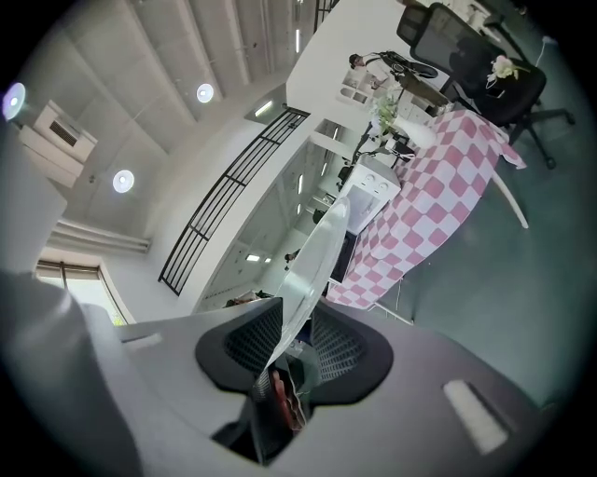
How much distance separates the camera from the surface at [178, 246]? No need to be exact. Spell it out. two hundred eighty-eight centimetres
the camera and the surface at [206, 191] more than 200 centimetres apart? yes
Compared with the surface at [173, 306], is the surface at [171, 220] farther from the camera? yes
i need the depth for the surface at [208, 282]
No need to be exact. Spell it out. two hundred seventy-three centimetres
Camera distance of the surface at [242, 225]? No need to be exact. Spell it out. three hundred one centimetres
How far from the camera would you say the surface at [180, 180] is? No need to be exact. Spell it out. three hundred seven centimetres
